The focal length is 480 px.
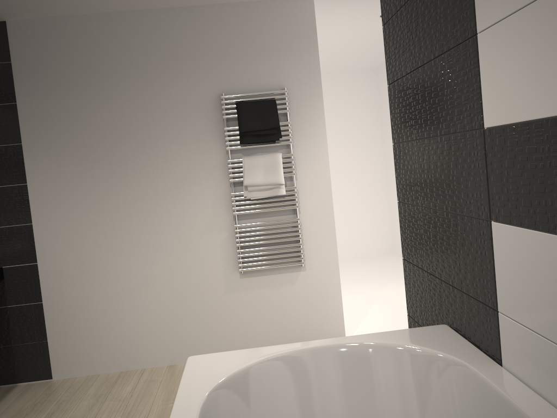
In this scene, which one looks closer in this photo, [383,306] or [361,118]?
[383,306]

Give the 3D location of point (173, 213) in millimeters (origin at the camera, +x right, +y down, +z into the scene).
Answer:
(-750, 142, 3437)

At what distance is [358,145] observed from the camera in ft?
21.5

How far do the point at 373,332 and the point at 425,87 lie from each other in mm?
2414

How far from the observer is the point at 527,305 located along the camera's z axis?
131 centimetres

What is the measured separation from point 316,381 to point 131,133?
2299 mm

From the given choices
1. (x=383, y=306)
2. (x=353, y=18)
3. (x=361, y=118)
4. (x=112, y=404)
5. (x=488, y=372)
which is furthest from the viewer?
(x=361, y=118)

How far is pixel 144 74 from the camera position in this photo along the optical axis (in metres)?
3.38

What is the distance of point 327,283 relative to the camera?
354cm

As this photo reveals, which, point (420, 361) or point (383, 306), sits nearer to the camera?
point (420, 361)

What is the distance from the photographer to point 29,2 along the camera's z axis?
302cm

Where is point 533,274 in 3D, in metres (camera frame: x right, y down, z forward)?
(0.67, 0.21, 1.27)

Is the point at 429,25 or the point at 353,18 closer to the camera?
the point at 429,25

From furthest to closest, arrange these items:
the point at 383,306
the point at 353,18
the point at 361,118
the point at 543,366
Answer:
1. the point at 361,118
2. the point at 383,306
3. the point at 353,18
4. the point at 543,366

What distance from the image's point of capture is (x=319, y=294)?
354cm

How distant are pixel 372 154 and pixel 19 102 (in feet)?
14.6

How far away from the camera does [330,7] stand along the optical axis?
3734 millimetres

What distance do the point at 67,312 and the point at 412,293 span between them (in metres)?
2.45

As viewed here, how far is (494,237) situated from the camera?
57.1 inches

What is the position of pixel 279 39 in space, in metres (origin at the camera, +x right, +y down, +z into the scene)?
(0.01, -1.09, 3.43)

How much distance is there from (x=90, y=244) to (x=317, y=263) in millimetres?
1628

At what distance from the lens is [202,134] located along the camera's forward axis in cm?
342

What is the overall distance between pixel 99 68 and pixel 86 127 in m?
0.42
